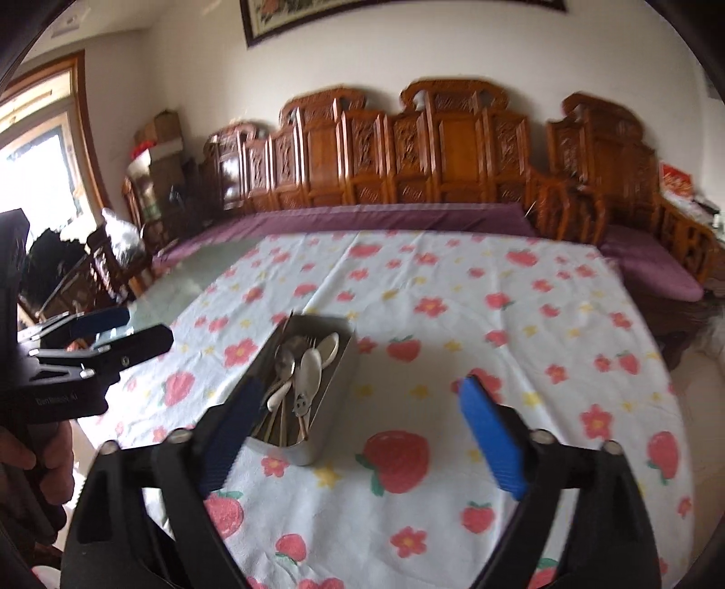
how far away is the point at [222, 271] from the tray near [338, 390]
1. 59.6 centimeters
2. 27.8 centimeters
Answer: 1
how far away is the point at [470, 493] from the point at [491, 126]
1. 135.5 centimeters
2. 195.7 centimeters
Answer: 1
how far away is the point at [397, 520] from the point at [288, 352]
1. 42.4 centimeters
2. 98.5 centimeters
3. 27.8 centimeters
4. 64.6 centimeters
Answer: 3
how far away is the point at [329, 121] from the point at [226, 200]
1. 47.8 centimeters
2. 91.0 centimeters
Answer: 2
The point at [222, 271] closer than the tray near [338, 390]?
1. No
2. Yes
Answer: 1
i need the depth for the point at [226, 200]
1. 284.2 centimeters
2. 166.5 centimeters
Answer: 2
